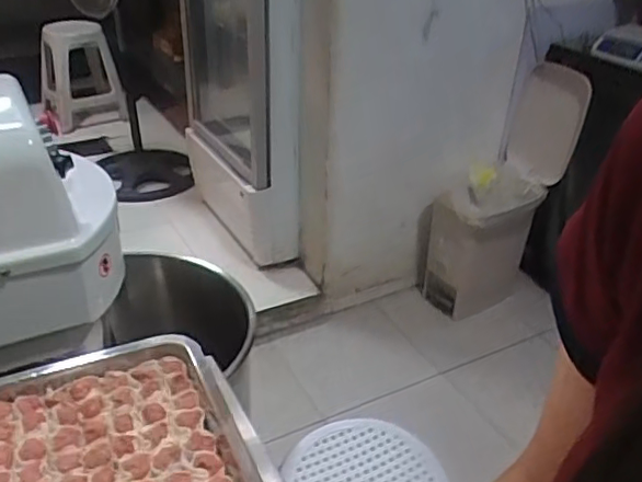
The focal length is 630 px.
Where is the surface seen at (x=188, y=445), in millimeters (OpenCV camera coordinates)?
(-122, 189, 582)

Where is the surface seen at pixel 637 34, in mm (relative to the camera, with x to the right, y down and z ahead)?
(850, -555, 1691)

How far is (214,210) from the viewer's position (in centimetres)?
245.2

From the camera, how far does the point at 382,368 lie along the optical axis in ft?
6.455

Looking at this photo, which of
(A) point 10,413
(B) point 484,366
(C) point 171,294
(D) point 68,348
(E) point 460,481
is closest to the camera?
(A) point 10,413

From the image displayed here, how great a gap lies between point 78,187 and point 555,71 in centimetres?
139.0

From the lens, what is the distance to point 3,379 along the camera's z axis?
87.1 centimetres

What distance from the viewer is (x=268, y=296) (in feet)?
6.829

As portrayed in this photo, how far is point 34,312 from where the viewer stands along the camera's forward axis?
31.82 inches

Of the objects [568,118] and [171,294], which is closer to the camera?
[171,294]

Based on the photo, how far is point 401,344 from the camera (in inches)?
79.21

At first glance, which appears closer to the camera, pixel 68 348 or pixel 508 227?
pixel 68 348

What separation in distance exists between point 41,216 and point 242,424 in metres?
0.394

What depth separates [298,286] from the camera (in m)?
2.097

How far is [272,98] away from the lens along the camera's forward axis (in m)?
1.619

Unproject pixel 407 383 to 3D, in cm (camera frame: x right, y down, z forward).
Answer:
(25.0, 41.5, 182.5)

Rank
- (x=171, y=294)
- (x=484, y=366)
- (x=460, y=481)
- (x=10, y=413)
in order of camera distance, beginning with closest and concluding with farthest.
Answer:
(x=10, y=413)
(x=171, y=294)
(x=460, y=481)
(x=484, y=366)

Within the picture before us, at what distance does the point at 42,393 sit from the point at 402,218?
1480 millimetres

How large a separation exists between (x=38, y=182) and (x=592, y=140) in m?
1.564

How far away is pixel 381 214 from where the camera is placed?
1.950 metres

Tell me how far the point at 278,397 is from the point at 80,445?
126.9 cm

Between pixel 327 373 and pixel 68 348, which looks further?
pixel 327 373

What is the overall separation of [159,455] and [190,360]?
0.128 meters
